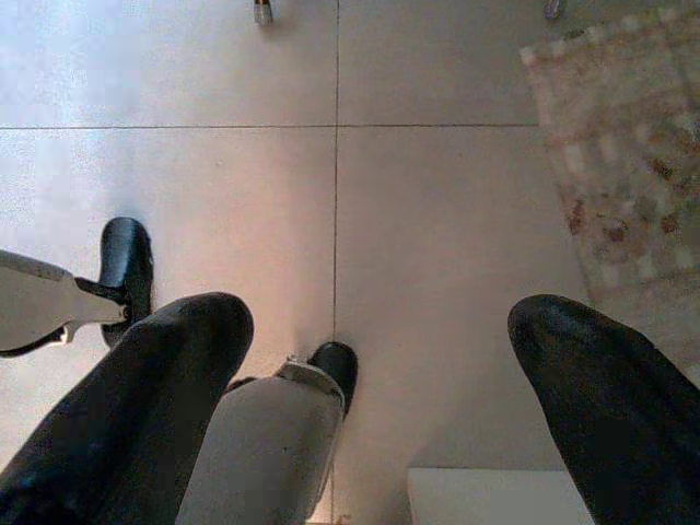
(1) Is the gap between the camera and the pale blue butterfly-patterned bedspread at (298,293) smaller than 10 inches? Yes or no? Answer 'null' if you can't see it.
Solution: null
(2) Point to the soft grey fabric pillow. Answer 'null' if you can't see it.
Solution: null
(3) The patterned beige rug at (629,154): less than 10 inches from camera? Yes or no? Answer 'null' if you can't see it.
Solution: No
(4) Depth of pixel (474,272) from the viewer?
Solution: Looks like 24.0 inches.
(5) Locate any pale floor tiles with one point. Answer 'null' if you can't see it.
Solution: (438,219)
